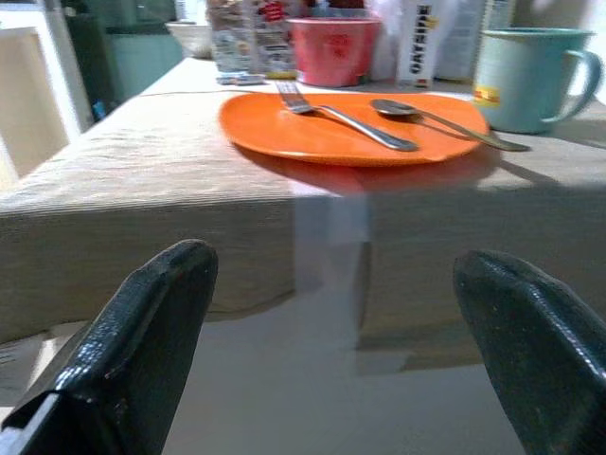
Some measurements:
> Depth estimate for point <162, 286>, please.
0.073 metres
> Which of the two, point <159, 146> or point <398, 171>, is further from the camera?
point <159, 146>
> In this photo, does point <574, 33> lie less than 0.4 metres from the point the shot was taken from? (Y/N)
Y
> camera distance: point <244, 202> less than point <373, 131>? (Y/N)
Y
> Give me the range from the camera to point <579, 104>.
0.303 metres
